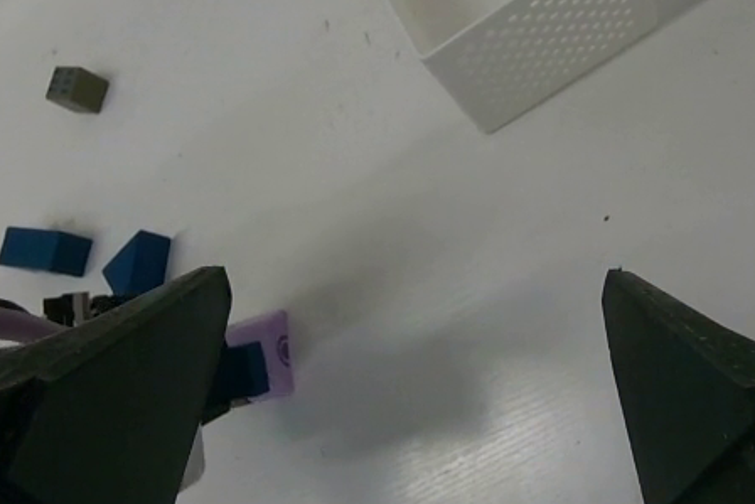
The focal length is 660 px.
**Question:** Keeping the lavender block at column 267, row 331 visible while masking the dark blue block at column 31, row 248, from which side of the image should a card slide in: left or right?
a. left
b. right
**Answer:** a.

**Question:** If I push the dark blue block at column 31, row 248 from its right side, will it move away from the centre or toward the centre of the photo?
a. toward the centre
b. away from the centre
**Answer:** b.

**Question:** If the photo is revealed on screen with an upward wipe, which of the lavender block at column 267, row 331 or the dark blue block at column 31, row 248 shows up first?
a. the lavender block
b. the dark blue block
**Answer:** a.

